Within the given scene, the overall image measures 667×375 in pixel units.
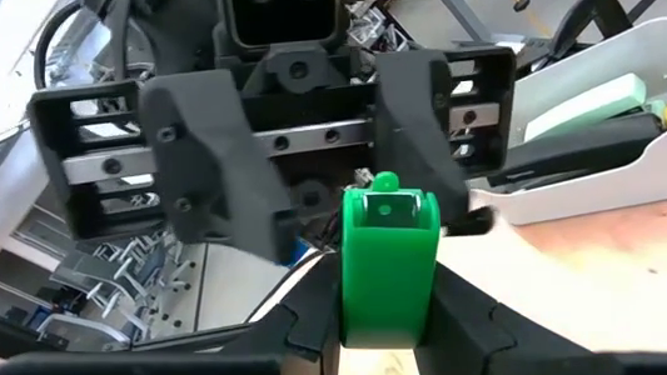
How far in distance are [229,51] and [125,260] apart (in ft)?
14.632

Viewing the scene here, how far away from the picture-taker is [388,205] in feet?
0.250

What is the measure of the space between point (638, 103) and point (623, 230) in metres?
0.113

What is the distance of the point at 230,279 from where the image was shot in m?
3.296

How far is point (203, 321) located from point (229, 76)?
345.1 cm

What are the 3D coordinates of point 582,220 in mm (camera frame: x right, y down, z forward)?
(234, 31, 378)

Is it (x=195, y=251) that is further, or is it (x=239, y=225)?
(x=195, y=251)

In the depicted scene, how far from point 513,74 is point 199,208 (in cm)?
13.7

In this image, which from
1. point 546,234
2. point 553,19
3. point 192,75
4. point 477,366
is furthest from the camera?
point 553,19

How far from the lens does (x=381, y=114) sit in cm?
14.1

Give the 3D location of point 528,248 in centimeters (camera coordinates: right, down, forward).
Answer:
(19.6, 6.1, 40.5)

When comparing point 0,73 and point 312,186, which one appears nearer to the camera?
point 312,186

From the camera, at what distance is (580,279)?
0.348 meters

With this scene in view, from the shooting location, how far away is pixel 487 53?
6.53 inches

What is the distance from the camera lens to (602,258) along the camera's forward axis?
34.3 centimetres

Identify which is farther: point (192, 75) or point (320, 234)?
point (320, 234)

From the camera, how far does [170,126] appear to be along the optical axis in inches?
5.19

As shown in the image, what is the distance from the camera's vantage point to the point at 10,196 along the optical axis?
4283mm

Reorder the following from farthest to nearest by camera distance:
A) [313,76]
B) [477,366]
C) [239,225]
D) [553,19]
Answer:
[553,19] > [313,76] > [239,225] > [477,366]

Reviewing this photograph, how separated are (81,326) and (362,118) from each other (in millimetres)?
3561

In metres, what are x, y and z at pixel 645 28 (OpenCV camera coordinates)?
(0.268, -0.137, 0.352)

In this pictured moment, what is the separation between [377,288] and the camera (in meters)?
0.077

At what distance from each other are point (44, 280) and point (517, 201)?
207.35 inches
